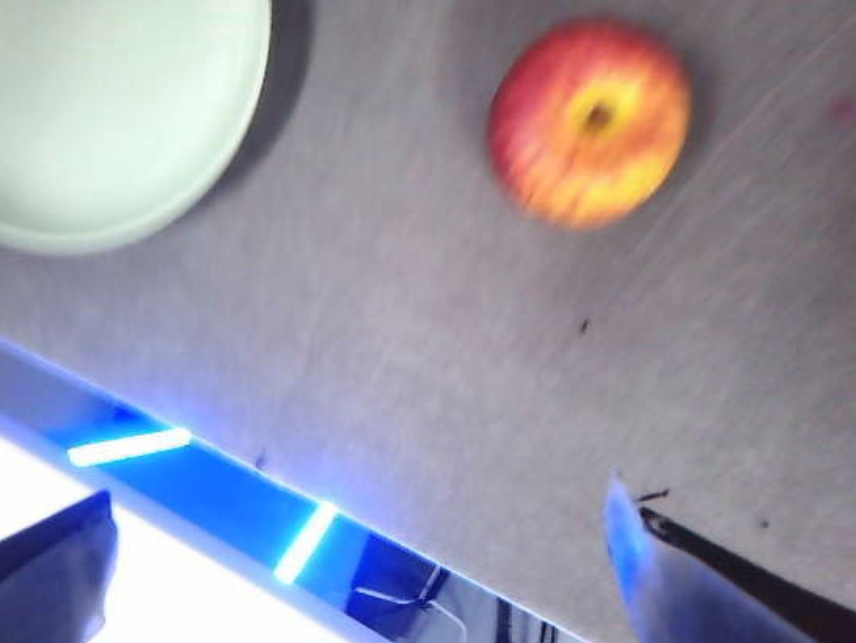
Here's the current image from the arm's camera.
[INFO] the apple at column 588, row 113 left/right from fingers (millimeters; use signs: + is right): 77
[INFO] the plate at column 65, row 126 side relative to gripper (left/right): left
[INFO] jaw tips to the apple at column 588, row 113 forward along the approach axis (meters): 0.151
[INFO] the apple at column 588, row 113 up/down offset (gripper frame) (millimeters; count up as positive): 68
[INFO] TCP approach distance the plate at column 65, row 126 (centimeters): 24.2
